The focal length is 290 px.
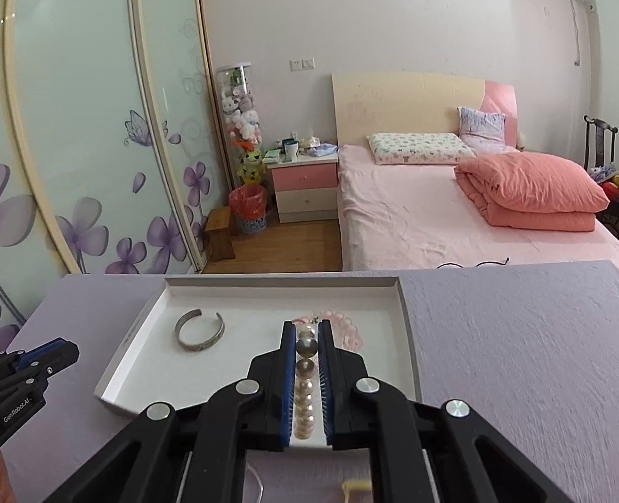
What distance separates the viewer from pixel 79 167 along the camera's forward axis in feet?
2.572

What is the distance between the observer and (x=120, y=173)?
3.366 feet

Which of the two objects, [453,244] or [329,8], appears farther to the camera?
[329,8]

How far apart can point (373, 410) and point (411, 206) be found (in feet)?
4.076

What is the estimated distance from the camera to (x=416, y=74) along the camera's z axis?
1689 millimetres

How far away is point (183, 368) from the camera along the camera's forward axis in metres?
0.290

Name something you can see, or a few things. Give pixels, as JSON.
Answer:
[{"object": "pearl bracelet", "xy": [305, 403]}]

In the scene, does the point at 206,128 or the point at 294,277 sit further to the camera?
the point at 206,128

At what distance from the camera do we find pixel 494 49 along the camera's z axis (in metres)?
1.502

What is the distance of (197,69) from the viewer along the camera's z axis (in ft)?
5.299

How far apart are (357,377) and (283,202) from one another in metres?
1.965

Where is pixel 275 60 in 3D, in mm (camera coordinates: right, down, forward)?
(-237, -1376, 1752)

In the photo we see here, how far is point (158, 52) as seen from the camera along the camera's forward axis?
3.762 feet

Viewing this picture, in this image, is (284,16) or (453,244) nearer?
(453,244)

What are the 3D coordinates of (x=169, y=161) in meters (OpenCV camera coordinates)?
(-0.738, -0.479, 1.365)

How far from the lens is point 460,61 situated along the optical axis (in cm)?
162.1

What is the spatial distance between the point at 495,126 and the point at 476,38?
2.423 ft

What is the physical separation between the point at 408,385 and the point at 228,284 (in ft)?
0.838
